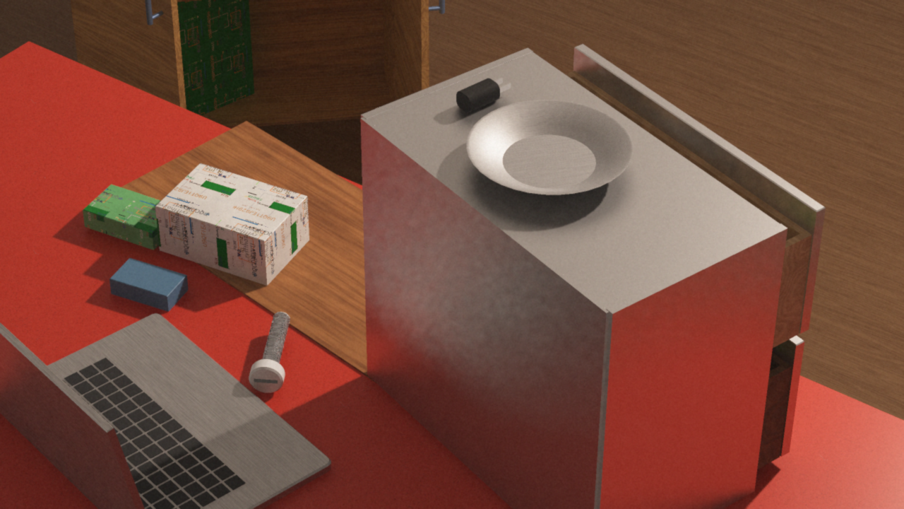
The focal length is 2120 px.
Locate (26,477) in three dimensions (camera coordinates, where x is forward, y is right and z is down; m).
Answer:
(2.231, -0.447, 0.234)

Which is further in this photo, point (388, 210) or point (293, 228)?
point (293, 228)

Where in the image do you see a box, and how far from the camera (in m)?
(233, 223), 2.470 m

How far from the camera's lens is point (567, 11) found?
4740mm

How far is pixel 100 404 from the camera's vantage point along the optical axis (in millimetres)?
2303

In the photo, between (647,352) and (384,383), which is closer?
(647,352)

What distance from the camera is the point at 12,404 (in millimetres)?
2238

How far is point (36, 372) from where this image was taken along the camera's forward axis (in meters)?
2.068

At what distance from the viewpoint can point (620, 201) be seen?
80.32 inches

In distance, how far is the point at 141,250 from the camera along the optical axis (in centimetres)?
254.2

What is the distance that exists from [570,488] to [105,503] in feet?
1.554

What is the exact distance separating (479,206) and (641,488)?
32.2 centimetres

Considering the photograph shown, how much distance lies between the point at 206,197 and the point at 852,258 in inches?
72.83

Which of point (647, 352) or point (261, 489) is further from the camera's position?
point (261, 489)

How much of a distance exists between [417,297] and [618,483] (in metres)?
0.301

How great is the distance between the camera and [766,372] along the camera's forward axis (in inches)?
83.21

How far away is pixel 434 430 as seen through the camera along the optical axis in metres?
2.275

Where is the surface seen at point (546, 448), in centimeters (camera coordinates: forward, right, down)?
(208.7, 9.3, 19.1)
